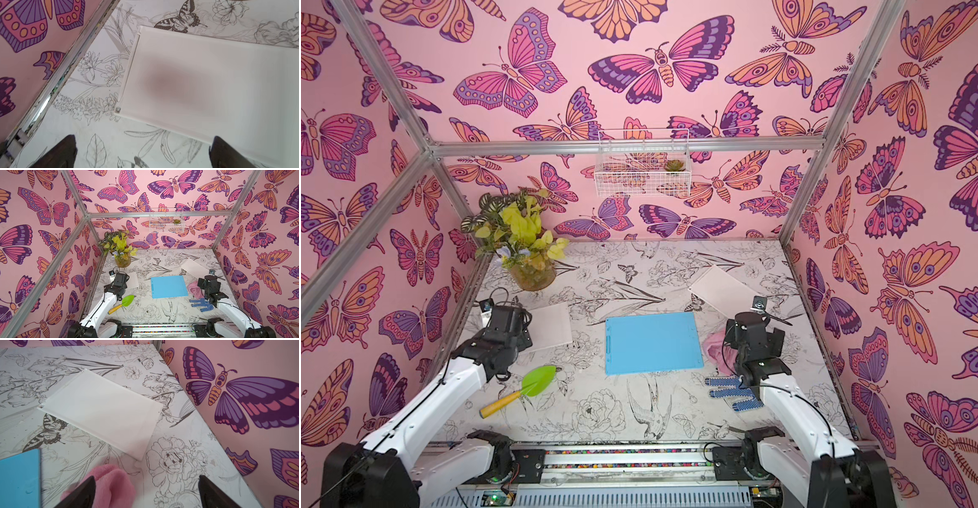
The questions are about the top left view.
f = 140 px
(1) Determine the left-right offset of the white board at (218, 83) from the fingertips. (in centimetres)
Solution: Right by 11.7 cm
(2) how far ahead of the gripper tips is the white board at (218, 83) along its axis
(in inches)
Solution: 4.5 in
